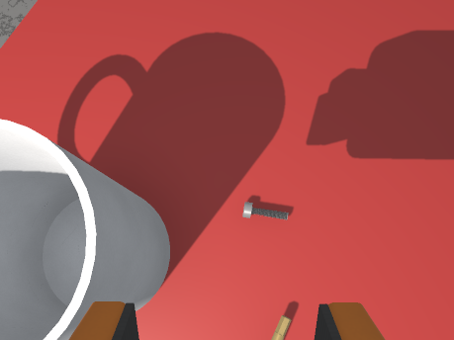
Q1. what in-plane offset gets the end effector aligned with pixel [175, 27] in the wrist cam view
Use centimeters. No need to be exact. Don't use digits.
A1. three centimetres to the left, eight centimetres up

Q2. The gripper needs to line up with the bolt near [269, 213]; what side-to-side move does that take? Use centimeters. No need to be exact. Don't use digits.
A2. three centimetres to the right

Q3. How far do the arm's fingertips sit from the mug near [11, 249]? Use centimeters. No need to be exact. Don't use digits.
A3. fifteen centimetres

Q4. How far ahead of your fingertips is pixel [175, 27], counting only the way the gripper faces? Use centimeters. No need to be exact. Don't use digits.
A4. twenty centimetres

